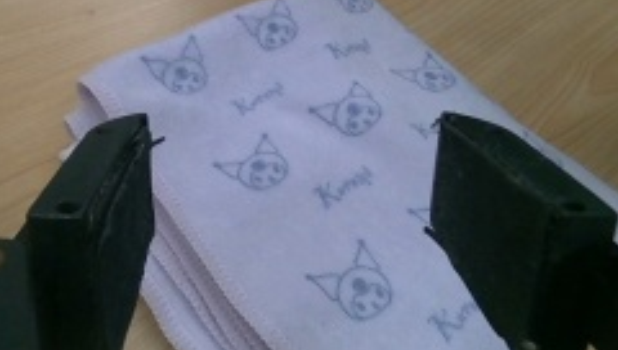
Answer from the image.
depth reading for the folded towel at x=310, y=189: 0.220 meters
pixel x=433, y=346 observed depth: 0.197 meters
viewer distance to pixel x=390, y=186: 0.229 meters
depth of pixel x=588, y=111: 0.318 meters
straight-line distance pixel x=392, y=297 to the folded towel at x=310, y=189: 0.049 meters
pixel x=392, y=297 compared to pixel x=68, y=191, nearer: pixel x=68, y=191
pixel x=109, y=52 observed depth: 0.283 meters
pixel x=37, y=222 range from camera: 0.065 meters
